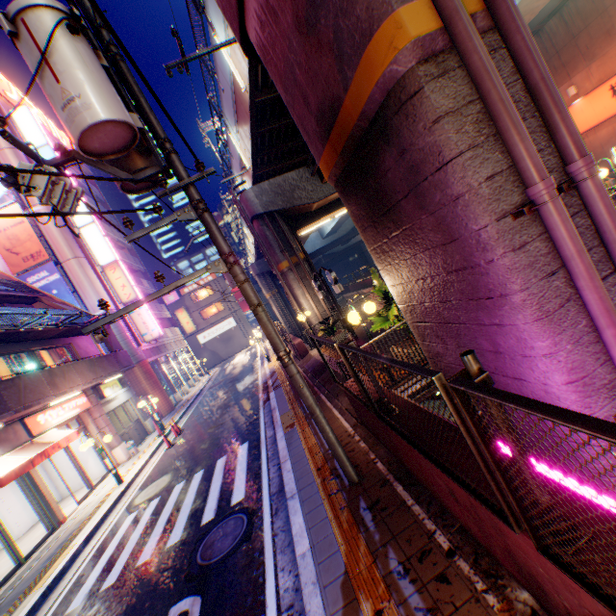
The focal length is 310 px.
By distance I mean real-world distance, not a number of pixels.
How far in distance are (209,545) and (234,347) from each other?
4418 cm

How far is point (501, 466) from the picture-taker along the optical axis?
181 centimetres

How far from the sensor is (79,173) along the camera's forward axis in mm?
35375

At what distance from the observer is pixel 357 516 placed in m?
4.34

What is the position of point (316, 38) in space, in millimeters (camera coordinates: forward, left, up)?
(3998, -106, 3492)

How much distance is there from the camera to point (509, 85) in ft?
11.0

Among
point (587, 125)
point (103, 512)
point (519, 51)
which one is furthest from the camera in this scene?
point (587, 125)

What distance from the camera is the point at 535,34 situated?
1747 centimetres

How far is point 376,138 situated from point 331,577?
5465 millimetres

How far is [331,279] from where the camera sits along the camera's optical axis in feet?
33.8

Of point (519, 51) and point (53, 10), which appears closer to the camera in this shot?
point (519, 51)

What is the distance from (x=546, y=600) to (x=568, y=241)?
300cm

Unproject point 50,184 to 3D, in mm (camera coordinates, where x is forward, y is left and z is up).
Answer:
(4215, 3523, 1693)

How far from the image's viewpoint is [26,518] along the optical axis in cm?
1304

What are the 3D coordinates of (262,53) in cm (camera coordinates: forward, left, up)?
(561, 83, 463)

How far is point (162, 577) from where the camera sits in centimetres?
571

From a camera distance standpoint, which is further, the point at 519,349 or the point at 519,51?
the point at 519,349

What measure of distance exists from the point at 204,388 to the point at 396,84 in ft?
94.8

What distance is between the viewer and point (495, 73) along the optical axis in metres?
2.89

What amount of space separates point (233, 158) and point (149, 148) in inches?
507

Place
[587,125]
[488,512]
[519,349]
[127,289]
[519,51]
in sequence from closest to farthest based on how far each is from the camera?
[488,512] < [519,51] < [519,349] < [587,125] < [127,289]

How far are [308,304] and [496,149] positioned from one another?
46.0 feet

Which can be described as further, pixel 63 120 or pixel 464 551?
pixel 63 120
